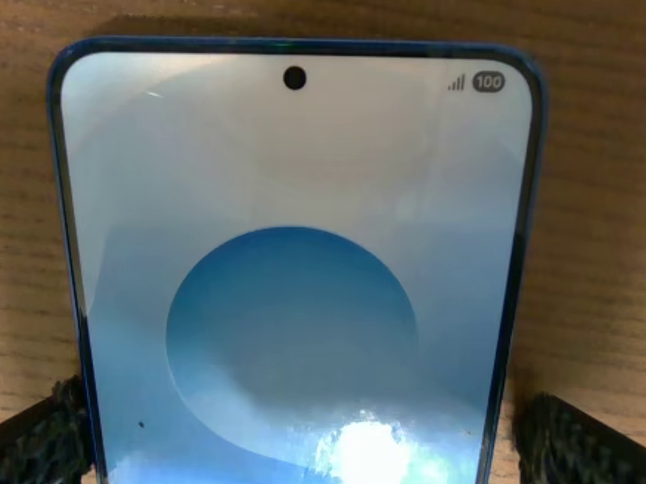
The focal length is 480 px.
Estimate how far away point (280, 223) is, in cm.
7.6
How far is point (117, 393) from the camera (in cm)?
8.5
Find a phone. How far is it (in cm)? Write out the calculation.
Position in the image: (297, 173)
Endpoints: (71, 277), (519, 277)
Span in the image = 519 - 71 = 448 px
Physical span: about 7.5 cm
Distance = focal length * physical span / span in the image = 480 * 7.5 / 448 = 8.0 cm
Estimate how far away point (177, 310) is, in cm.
8.0
